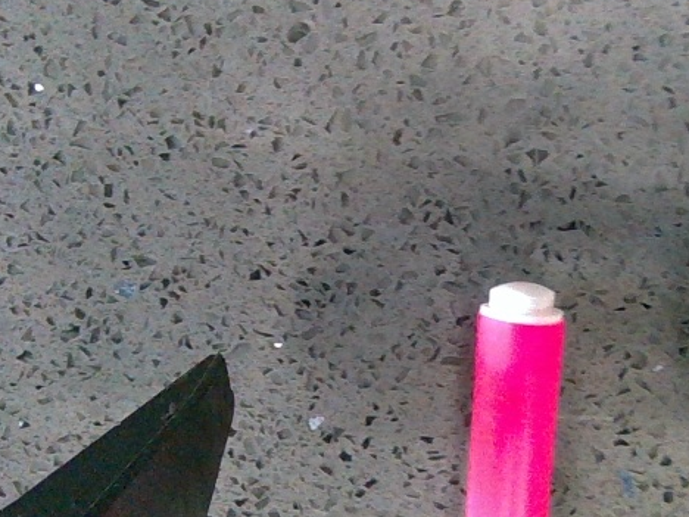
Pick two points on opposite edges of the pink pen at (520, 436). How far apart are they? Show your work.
Physical span ≈ 1.5 cm
Edge pixels: (470, 434), (555, 439)
Span in pixels = √((555 − 470)² + (439 − 434)²) = 85 px
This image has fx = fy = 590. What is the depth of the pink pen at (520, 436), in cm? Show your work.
Depth = focal length × physical span / span in pixels = 590 × 1.5 / 85 = 10.4 cm
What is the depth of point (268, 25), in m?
0.11
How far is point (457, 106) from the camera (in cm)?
11.1
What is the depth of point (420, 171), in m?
0.11
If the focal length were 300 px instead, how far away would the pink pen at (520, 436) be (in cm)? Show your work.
Depth = focal length × physical span / span in pixels = 300 × 1.5 / 85 = 5.3 cm
